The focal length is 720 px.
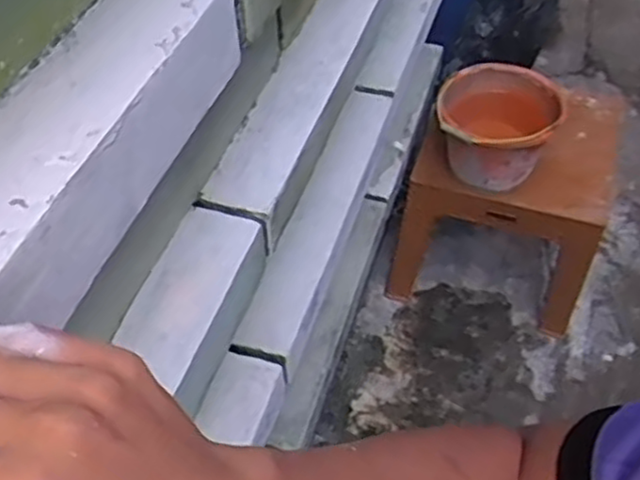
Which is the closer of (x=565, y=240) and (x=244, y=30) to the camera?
(x=244, y=30)

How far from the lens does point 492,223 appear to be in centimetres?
168.1

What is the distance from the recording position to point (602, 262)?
2015mm

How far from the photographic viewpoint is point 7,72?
45.9 centimetres

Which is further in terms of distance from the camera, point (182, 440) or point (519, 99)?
point (519, 99)

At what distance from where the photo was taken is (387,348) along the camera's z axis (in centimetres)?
190.5

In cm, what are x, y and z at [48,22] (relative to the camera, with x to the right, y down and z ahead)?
(-18.5, -14.9, 48.8)

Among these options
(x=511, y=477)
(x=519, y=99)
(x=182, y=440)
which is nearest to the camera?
(x=182, y=440)

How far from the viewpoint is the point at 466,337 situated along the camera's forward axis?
6.295ft

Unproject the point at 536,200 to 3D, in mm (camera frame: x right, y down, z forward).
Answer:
(489, -90, 1623)

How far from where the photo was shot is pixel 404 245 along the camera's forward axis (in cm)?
201.0

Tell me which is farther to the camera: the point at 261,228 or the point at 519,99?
the point at 519,99

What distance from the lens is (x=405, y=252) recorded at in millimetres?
2023

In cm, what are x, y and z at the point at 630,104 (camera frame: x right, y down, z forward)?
(103.6, -45.1, 240.8)

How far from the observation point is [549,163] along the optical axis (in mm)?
1647

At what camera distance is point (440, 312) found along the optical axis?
197.3cm

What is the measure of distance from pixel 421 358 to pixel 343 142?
0.836 meters

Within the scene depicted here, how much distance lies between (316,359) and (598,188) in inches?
30.51

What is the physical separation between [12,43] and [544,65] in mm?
2491

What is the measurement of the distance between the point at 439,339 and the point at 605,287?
0.477 metres

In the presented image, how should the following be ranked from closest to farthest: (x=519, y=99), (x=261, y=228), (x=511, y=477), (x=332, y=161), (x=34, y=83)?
(x=511, y=477)
(x=34, y=83)
(x=261, y=228)
(x=332, y=161)
(x=519, y=99)

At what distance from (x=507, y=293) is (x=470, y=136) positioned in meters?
0.639

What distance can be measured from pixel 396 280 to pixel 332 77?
3.936ft
